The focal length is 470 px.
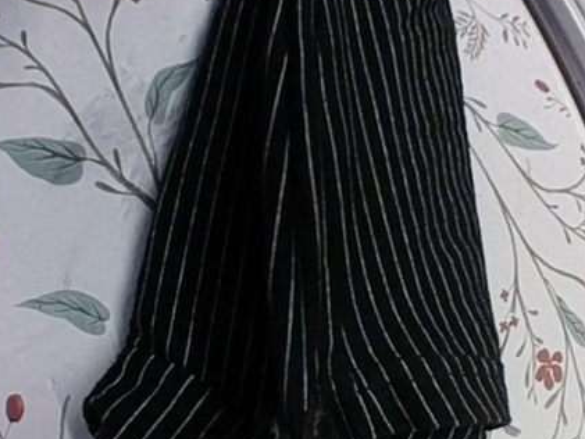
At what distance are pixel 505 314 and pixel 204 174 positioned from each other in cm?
11.2

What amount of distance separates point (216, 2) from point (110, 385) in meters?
0.129

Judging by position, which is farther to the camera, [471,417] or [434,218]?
[434,218]

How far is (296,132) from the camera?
0.132 meters

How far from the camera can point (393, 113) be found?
0.150 metres

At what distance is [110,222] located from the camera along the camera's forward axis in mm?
128

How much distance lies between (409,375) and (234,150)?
8.1 centimetres

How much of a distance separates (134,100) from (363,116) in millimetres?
72

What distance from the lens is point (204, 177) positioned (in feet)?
0.438

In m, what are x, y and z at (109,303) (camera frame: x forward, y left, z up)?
(0.123, 0.051, -0.024)

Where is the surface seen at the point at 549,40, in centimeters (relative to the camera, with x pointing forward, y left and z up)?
(22.0, -14.1, 9.6)

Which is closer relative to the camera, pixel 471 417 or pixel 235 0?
pixel 471 417

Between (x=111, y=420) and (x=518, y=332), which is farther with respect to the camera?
(x=518, y=332)

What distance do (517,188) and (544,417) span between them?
8.8 centimetres

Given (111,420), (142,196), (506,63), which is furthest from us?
(506,63)

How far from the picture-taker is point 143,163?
134 mm

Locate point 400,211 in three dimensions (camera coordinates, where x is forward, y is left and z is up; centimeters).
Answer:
(14.1, -3.3, 0.2)

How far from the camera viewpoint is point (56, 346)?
116 mm

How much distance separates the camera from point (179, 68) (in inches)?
5.67

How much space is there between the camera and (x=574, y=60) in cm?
21.7

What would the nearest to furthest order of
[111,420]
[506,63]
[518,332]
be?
[111,420] < [518,332] < [506,63]

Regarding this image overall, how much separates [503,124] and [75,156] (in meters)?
0.156

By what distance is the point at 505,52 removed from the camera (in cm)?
18.5
